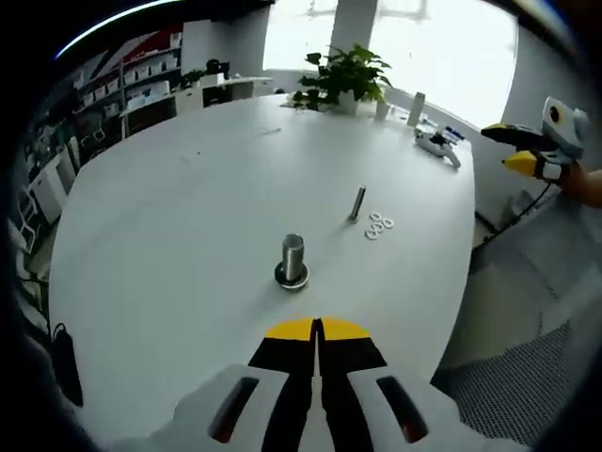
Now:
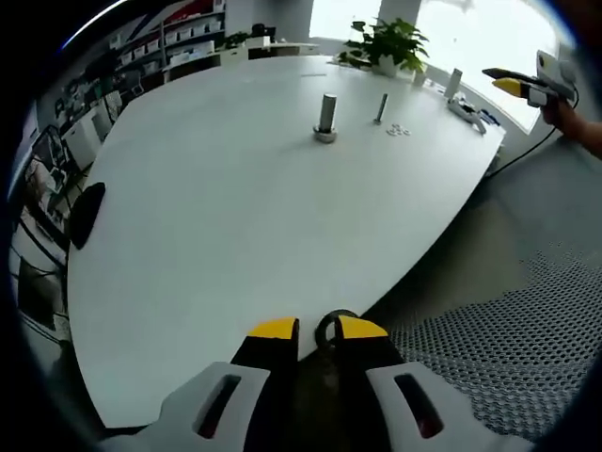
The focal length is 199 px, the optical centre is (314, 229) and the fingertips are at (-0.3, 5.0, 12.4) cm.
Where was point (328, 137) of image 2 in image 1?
[298, 284]
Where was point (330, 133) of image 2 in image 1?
[299, 278]
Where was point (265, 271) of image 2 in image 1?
out of view
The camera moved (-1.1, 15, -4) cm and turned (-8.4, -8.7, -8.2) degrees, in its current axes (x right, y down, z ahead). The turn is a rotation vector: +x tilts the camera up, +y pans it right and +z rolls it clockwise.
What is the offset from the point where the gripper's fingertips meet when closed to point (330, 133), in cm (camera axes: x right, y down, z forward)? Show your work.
Same point in image 1: (299, 278)
Lens distortion: too large to triangulate
Depth ≈ 24.7 cm
Right of the camera ≈ 2.2 cm
Down from the camera ≈ -13.0 cm
Offset = (right, down, depth) - fingertips = (2.2, -13.0, 24.7) - (-0.3, 5.0, 12.4) = (2.5, -18.0, 12.3) cm
Between the fingers? no
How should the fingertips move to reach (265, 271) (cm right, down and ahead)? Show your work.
Same point in image 1: out of view, so can't triangulate
Depth ≈ 14.8 cm
Right of the camera ≈ -3.8 cm
Down from the camera ≈ 3.2 cm
Offset = (right, down, depth) - fingertips = (-3.8, 3.2, 14.8) - (-0.3, 5.0, 12.4) = (-3.5, -1.8, 2.4) cm
Between the fingers? no
